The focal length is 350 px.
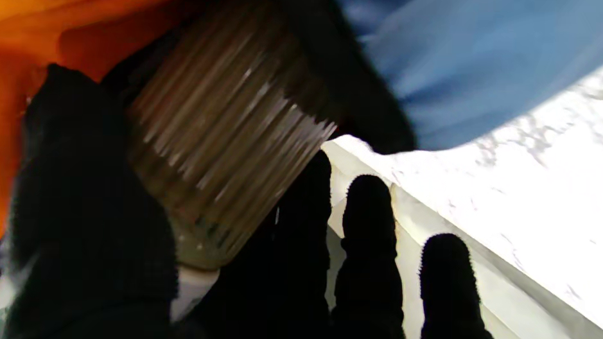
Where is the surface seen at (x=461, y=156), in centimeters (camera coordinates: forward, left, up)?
(31.2, -13.7, 1.1)

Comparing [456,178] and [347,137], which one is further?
[347,137]

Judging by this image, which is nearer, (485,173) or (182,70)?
(182,70)

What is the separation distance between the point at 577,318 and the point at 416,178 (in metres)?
0.32

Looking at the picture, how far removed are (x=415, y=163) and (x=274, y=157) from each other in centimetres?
33.0

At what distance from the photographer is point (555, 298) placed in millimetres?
526

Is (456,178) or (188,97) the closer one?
(188,97)

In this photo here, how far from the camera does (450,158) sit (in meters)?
0.33

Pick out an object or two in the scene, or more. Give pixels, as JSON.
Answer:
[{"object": "side pocket", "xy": [325, 52]}]

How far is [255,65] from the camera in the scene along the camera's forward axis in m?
0.09

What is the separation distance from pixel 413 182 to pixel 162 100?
0.40 metres

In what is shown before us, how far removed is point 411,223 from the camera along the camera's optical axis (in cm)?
68.2

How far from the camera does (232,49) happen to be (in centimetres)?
9.1

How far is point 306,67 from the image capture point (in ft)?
0.31

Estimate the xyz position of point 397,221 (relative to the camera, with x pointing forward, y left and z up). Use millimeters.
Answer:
(703, -187, -102)

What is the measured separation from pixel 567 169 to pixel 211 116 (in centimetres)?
22.6

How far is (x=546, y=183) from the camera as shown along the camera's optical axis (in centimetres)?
24.7

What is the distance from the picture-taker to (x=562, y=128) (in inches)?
7.94
